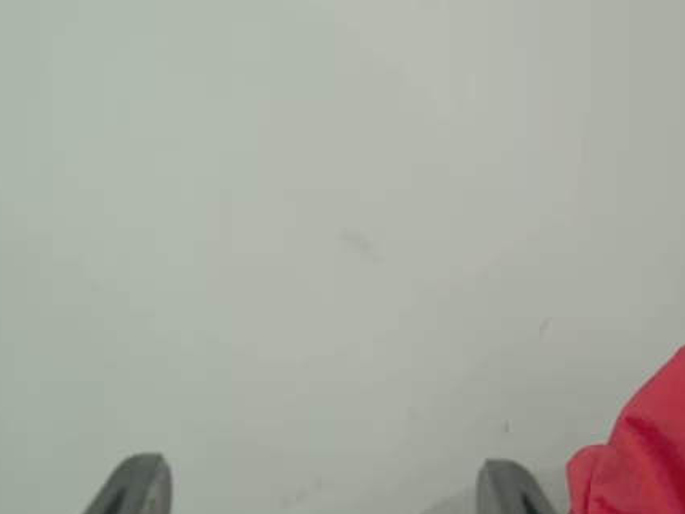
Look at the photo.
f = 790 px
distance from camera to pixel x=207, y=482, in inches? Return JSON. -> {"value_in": 26.5}
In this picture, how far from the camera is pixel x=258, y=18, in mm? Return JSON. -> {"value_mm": 601}
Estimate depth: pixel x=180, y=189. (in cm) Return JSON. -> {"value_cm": 61.9}
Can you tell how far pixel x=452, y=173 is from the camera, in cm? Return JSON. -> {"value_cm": 63.7}
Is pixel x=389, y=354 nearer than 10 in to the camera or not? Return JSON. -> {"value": false}
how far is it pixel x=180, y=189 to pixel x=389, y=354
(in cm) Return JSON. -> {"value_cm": 21.6}
